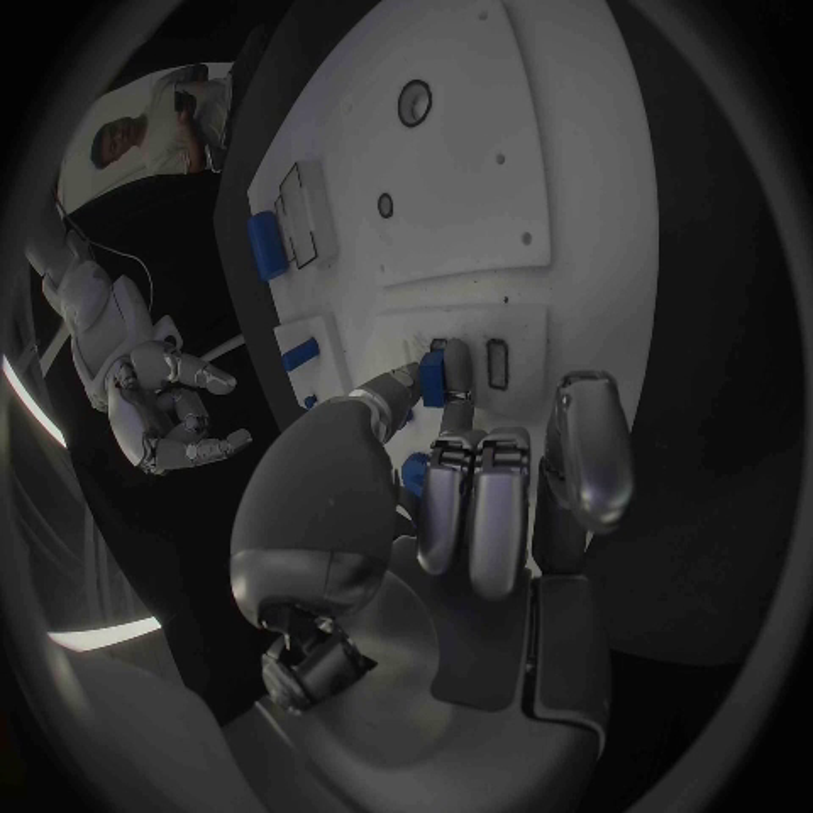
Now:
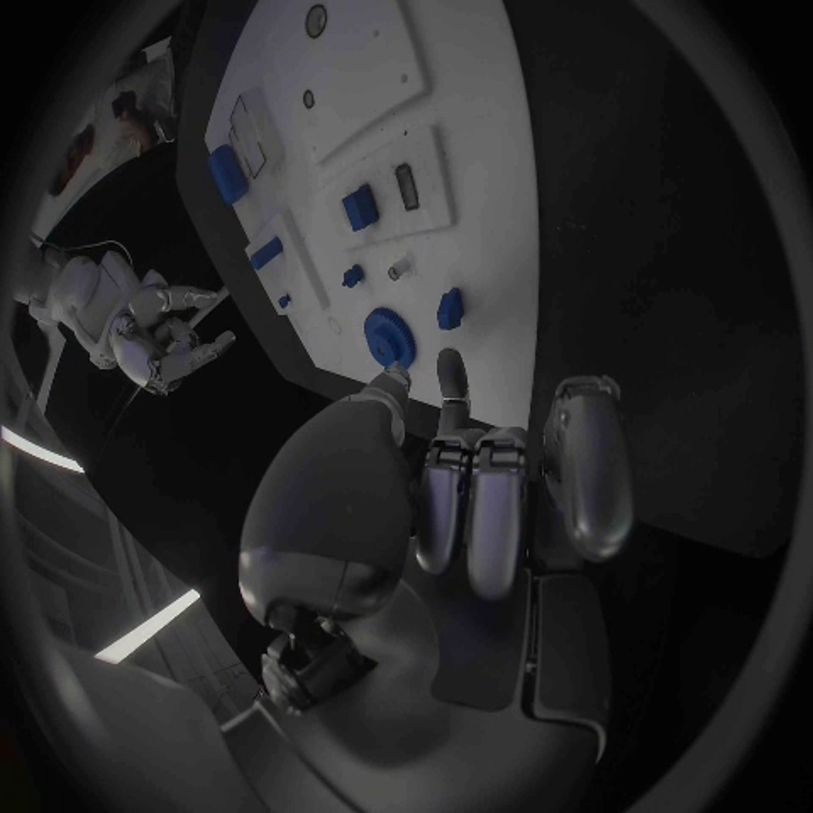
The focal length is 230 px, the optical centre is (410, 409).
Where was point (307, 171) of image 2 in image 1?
[365, 286]
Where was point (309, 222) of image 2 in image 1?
[356, 341]
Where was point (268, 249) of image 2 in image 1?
[303, 350]
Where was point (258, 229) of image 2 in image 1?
[293, 318]
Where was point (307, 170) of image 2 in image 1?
[365, 284]
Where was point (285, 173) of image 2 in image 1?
[336, 275]
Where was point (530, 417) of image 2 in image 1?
hidden
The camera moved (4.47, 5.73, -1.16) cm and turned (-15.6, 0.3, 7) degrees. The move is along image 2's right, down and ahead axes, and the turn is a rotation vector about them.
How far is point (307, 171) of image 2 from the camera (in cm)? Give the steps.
In image 1: (365, 286)
Lens distortion: too large to triangulate
Depth by eye: about 15.3 cm
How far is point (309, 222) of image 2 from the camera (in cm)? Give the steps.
In image 1: (356, 341)
Lens distortion: too large to triangulate
Depth by eye: about 19.3 cm
